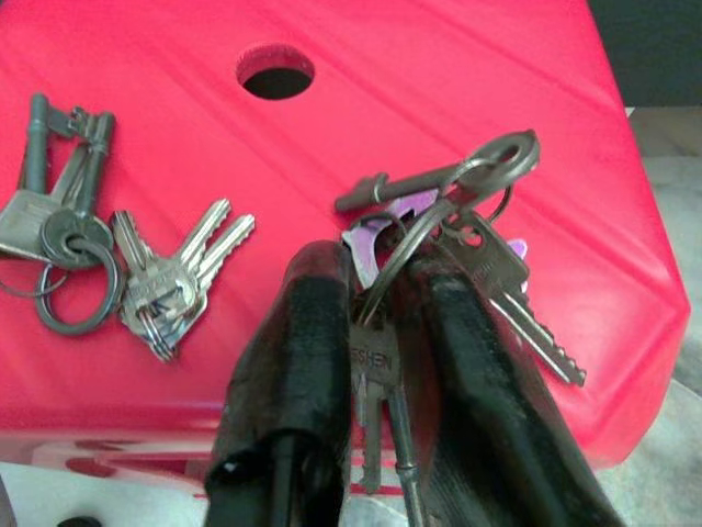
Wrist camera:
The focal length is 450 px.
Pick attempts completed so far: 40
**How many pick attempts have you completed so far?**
40 pick attempts.

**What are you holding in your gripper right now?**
I'm holding a bunch of metal keys on a ring.

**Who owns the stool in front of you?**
I can't tell from the photo who owns it.

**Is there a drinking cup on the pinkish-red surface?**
No, there isn't.

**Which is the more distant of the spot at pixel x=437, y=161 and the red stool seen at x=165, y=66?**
It would be the red stool seen at x=165, y=66.

